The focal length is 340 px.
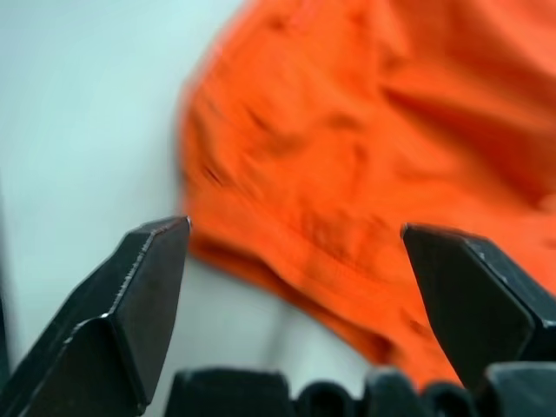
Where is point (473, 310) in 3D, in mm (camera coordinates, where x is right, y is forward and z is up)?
(40, 69, -21)

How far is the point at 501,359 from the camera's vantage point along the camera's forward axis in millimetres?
62

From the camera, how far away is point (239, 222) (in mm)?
144

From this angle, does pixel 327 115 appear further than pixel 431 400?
Yes

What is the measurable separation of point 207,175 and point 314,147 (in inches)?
2.10

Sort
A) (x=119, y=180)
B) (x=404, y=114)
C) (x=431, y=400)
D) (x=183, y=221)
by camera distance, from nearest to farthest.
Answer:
(x=431, y=400) < (x=183, y=221) < (x=119, y=180) < (x=404, y=114)

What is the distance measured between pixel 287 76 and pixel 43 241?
0.124m

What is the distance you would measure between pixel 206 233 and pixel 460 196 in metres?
0.146

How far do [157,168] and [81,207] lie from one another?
33 mm

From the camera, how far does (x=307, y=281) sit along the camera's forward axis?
0.496 ft

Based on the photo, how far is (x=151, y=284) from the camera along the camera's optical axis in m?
0.069

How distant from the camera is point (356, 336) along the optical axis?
163 mm

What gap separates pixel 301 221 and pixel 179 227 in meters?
0.075

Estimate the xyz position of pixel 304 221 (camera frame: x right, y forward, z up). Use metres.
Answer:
(0.014, 0.156, -0.006)

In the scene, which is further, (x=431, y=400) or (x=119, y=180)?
(x=119, y=180)

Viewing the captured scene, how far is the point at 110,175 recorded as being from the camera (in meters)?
0.139

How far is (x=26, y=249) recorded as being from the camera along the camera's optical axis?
125 mm

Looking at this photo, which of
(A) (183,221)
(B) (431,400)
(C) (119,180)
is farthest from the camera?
(C) (119,180)

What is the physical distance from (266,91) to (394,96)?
0.080 meters

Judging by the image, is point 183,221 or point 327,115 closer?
point 183,221

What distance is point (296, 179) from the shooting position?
6.22 inches

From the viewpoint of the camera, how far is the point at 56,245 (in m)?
0.129

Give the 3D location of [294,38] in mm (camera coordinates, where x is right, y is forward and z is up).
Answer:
(10, 171, 84)
